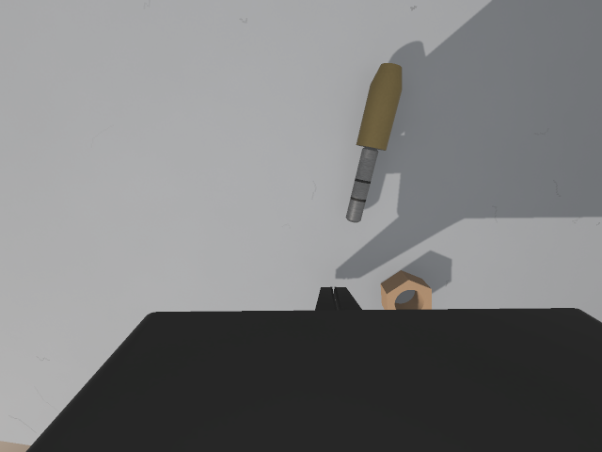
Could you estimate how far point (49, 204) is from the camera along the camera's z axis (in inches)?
4.85

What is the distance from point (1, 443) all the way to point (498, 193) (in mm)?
290

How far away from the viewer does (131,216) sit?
12.5 centimetres

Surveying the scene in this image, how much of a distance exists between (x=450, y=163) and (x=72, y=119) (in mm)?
153

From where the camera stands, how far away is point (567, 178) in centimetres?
12.0

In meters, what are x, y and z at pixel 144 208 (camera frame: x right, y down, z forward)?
(-0.068, -0.008, 0.124)

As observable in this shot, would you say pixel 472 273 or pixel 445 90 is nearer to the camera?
pixel 445 90

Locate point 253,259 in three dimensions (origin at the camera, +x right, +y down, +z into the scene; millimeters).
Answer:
(-22, 15, 130)

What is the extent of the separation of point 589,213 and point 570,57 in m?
0.07

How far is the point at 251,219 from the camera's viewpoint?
0.410 feet

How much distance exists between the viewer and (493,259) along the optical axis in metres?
0.13

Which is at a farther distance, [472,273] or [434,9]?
[472,273]

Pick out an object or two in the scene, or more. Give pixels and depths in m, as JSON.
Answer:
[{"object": "plug", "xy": [374, 132], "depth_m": 0.104}, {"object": "nut", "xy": [402, 284], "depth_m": 0.122}]

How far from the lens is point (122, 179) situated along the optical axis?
120mm

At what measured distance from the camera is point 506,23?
0.10 meters

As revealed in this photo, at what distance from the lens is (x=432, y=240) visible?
12.8cm

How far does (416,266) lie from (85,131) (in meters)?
0.15

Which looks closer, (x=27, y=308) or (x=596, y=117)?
(x=596, y=117)
